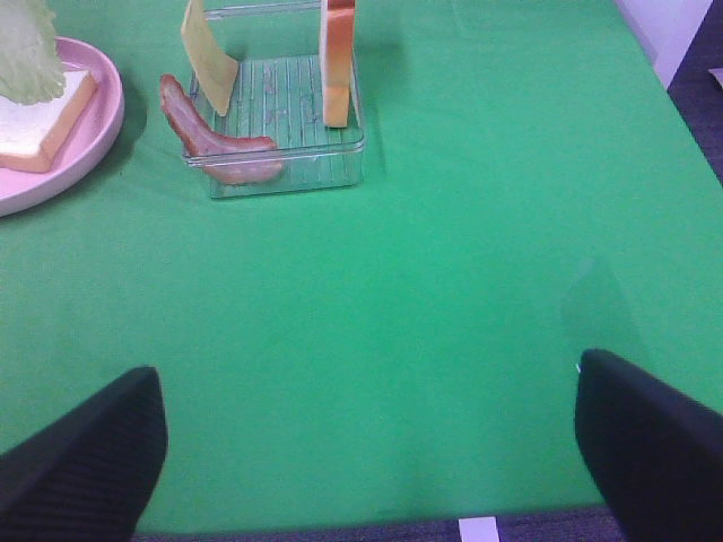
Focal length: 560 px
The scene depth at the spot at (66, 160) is 46.1 cm.
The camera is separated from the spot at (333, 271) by 39.7 cm.
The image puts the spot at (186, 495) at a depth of 31.5 cm.
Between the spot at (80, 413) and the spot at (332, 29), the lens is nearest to the spot at (80, 413).
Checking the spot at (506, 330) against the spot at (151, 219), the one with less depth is the spot at (506, 330).
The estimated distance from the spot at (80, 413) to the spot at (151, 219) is 35.6 cm.
